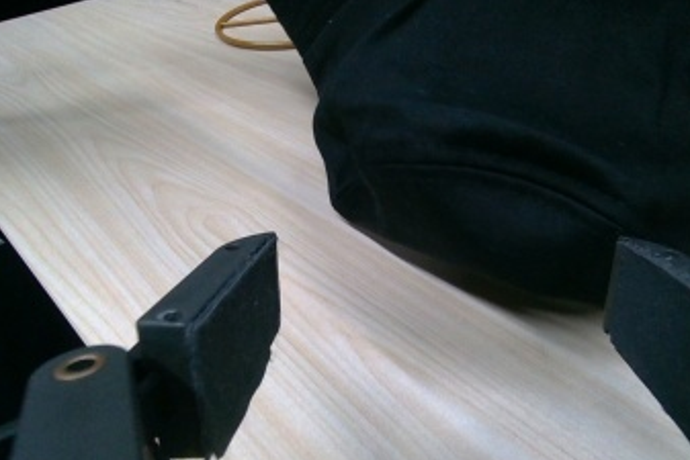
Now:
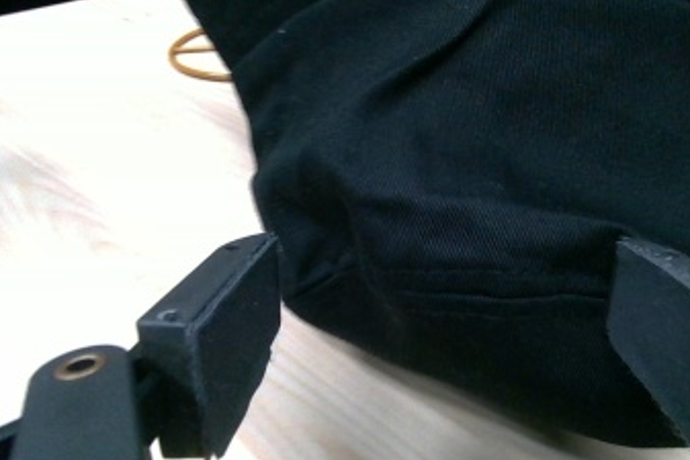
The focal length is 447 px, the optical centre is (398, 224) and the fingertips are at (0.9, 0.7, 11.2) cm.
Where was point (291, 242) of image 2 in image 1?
[331, 158]
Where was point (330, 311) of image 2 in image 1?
[356, 208]
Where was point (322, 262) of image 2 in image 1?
[349, 173]
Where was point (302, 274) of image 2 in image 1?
[338, 182]
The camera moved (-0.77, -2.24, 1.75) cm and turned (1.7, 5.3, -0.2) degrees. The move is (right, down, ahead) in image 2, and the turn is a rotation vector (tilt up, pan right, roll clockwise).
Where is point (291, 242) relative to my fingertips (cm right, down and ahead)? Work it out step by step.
Same point in image 1: (331, 158)
Lens distortion: small
With the camera's turn undone = (331, 158) rotated by (-1.7, -5.3, 0.2) degrees = (289, 170)
Disparity in y = 170 − 242 = -72 px
Pixels from centre = 170 − 224 = -54 px
Depth = (focal length × move down − pixels from centre × move ahead) / disparity = (447 × (-2.24) − (-54) × 1.75) / (-72) = (-1001.28 − (-94.5)) / (-72) = -906.78 / (-72) = 12.6 cm
Right of the camera = (x − centre x) × depth / focal length = (291 − 398) × 12.6 / 447 = -3.0 cm
Down from the camera = (y − centre y) × depth / focal length = (242 − 224) × 12.6 / 447 = 0.5 cm
Offset = (right, down, depth) − fingertips = (-3.0, 0.5, 12.6) − (0.9, 0.7, 11.2) = (-3.9, -0.2, 1.4) cm
Between the fingers? maybe
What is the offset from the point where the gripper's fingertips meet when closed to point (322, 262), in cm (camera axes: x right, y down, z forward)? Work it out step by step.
Same point in image 1: (349, 173)
Lens distortion: small
With the camera's turn undone = (349, 173) rotated by (-1.7, -5.3, 0.2) degrees = (307, 186)
Disparity in y = 186 − 262 = -76 px
Pixels from centre = 186 − 224 = -38 px
Depth = (focal length × move down − pixels from centre × move ahead) / disparity = (447 × (-2.24) − (-38) × 1.75) / (-76) = (-1001.28 − (-66.5)) / (-76) = -934.78 / (-76) = 12.3 cm
Right of the camera = (x − centre x) × depth / focal length = (322 − 398) × 12.3 / 447 = -2.1 cm
Down from the camera = (y − centre y) × depth / focal length = (262 − 224) × 12.3 / 447 = 1.0 cm
Offset = (right, down, depth) − fingertips = (-2.1, 1.0, 12.3) − (0.9, 0.7, 11.2) = (-3.0, 0.3, 1.1) cm
Between the fingers? maybe
